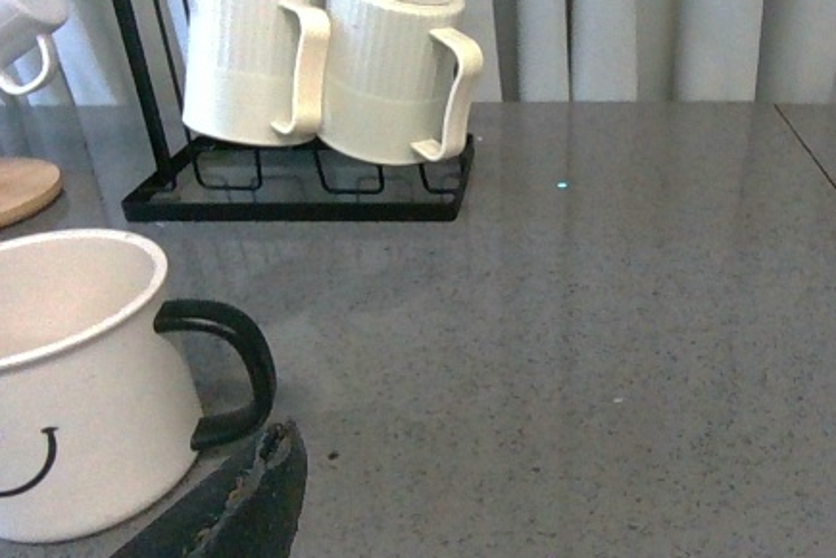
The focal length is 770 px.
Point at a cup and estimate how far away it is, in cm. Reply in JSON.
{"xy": [47, 372], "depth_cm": 23.8}
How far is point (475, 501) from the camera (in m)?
0.29
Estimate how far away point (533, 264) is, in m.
0.45
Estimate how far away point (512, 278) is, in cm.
43.8
